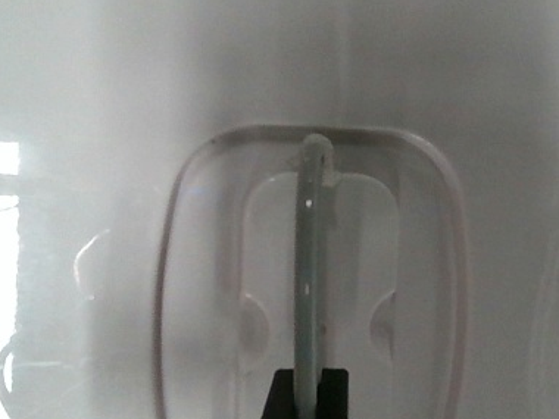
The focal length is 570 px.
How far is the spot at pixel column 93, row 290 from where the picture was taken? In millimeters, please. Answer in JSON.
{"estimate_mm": 175}
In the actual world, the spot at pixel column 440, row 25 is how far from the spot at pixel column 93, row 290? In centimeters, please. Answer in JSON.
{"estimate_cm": 13.5}
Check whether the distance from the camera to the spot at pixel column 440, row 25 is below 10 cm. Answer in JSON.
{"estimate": false}
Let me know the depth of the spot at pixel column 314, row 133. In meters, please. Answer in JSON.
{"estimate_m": 0.179}
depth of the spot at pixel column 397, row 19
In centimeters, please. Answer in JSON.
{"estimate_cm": 17.8}
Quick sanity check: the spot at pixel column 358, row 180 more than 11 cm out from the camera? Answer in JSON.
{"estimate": true}
